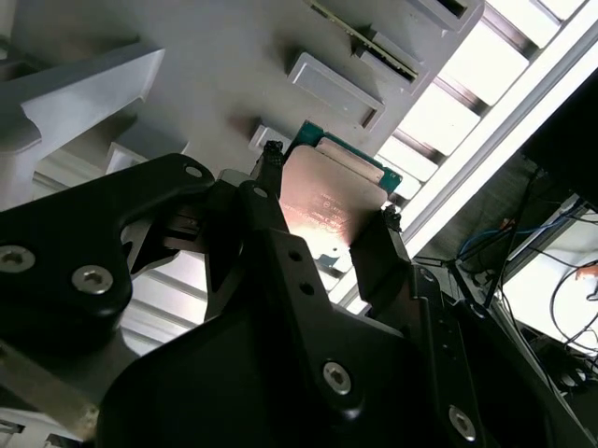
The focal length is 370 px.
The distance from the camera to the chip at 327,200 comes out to 14cm.
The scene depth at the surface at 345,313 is 9cm.
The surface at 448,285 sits 126cm from the camera.
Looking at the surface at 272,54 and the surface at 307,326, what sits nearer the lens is the surface at 307,326.
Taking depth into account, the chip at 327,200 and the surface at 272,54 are 11cm apart.
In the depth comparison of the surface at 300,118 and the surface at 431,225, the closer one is the surface at 300,118.
